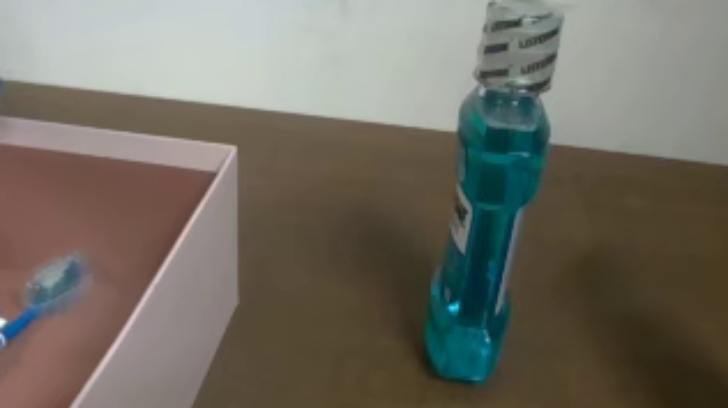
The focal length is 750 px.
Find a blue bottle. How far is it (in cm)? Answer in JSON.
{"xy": [501, 116], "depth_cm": 30.0}
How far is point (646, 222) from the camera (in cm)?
52.0
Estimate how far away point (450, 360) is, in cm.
35.4
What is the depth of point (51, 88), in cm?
63.8
